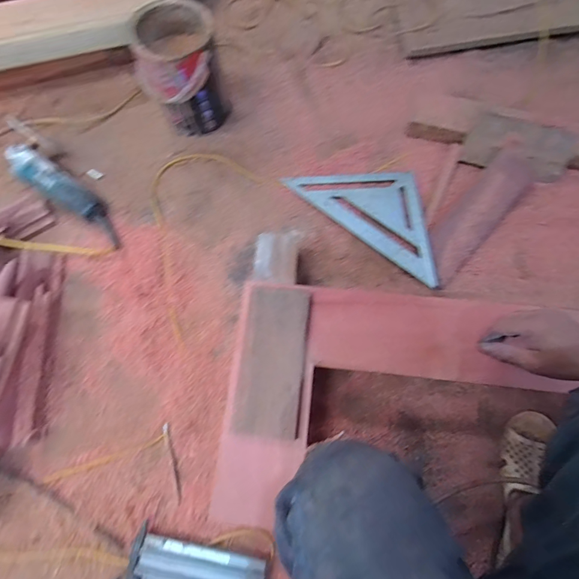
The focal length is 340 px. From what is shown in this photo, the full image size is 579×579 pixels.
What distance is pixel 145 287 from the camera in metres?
0.699

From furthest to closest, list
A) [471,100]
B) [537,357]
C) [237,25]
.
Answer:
[237,25], [471,100], [537,357]

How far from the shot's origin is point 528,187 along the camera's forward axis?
743 millimetres

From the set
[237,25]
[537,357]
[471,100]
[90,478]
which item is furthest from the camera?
[237,25]

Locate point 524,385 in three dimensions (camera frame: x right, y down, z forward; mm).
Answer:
(359, 147, 517)

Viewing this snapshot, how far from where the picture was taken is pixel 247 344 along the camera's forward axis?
549 mm

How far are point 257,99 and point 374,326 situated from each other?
2.146ft

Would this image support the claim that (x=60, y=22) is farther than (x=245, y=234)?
Yes

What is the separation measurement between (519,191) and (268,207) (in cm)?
55.8

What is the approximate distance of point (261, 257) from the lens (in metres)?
0.643

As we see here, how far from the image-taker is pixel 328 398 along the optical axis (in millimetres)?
632

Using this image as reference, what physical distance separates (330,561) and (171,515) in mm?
444

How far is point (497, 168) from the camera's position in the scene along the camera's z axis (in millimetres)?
751

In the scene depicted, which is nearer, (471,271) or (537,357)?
(537,357)

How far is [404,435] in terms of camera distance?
0.617 metres

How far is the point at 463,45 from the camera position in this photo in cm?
89.4

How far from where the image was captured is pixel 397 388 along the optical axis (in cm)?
64.6

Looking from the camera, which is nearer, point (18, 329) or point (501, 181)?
point (18, 329)

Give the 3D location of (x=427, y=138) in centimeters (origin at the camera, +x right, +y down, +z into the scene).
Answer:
(32.7, -35.8, 79.9)

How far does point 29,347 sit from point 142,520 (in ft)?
1.212

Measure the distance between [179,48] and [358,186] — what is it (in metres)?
0.522

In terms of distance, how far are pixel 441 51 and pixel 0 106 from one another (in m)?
1.200

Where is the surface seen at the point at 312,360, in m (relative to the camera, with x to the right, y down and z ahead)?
(0.038, 0.116, 0.552)
